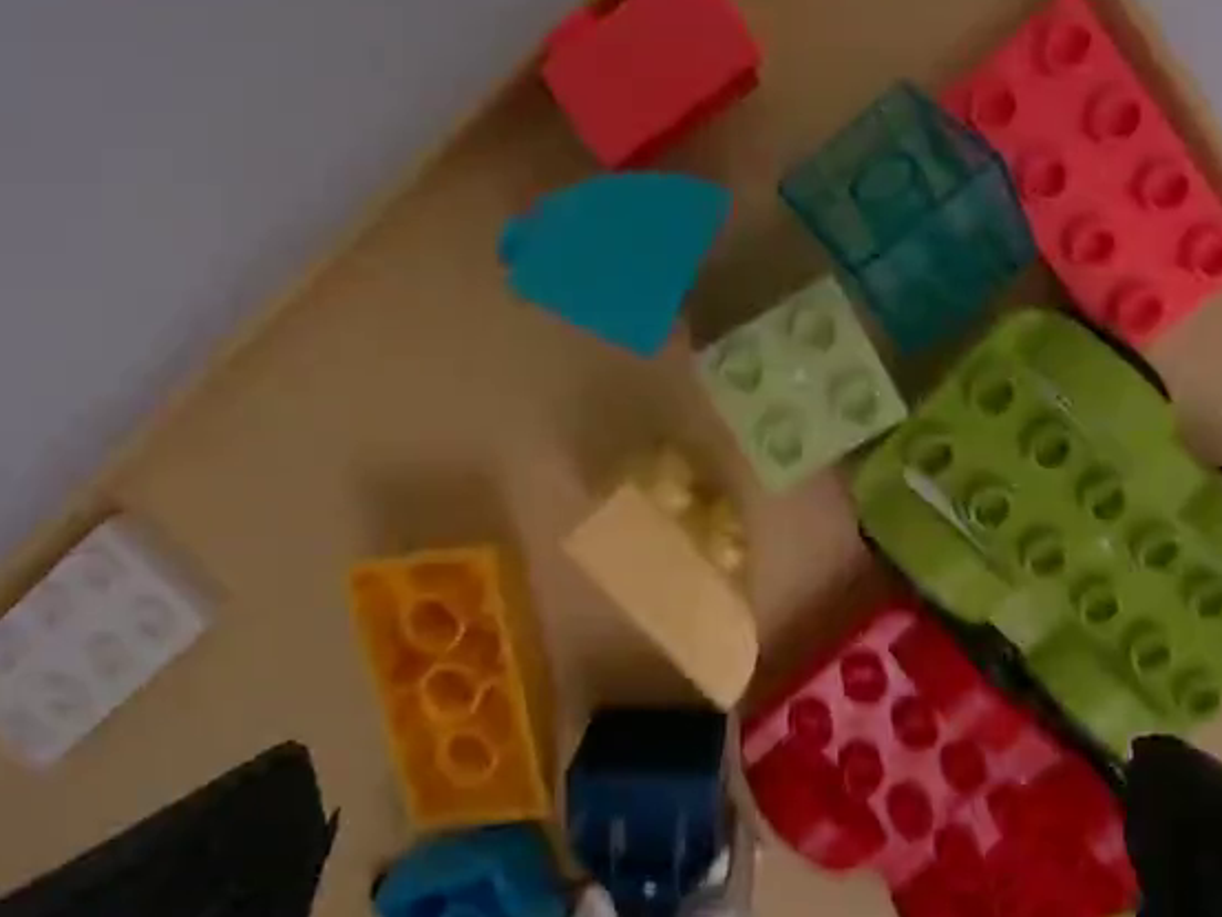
Operator: If you crop this photo from the bottom edge upward, is the red block located at (648, 56) the last of the two to be cut away, compared with the white brick located at (93, 637)?
Robot: yes
Operator: Sliding the red block located at (648, 56) toward the orange-yellow brick located at (456, 688)? Push it right or left, as the camera sees it?
Robot: left
Operator: If you spun the picture half a turn, which of the orange-yellow brick located at (456, 688) or the red block located at (648, 56) would sit lower in the frame?
Robot: the red block
Operator: When the orange-yellow brick located at (456, 688) is spotted after the white brick located at (93, 637) during a straight side-to-side glance across the photo, toward which side, left or right, is the glance moving?
Robot: right
Operator: To slide the red block located at (648, 56) toward the white brick located at (93, 637), which way do I push it, left or right, from the camera's view?
Robot: left
Operator: Which side, right or left, should the arm veer to deliberately nudge the coral red brick located at (1101, 166)?
Robot: right
